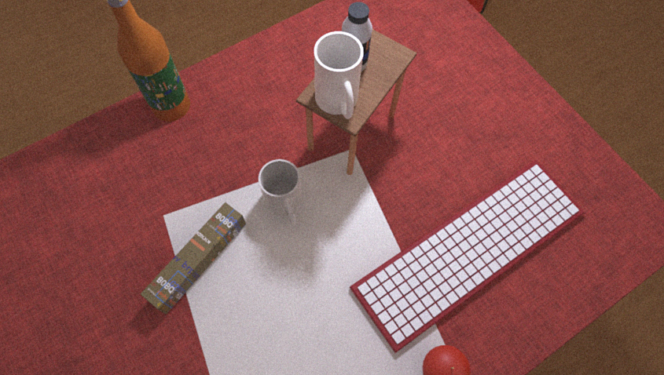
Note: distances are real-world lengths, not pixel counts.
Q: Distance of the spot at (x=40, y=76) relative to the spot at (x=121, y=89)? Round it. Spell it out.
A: thirty-three centimetres
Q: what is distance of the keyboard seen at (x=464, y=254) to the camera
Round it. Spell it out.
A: eighty-seven centimetres
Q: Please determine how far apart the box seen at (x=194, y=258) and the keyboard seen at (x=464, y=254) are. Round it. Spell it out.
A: forty-six centimetres
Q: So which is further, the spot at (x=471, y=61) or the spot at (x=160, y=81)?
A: the spot at (x=471, y=61)
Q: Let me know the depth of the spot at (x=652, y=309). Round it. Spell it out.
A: one hundred sixty-three centimetres
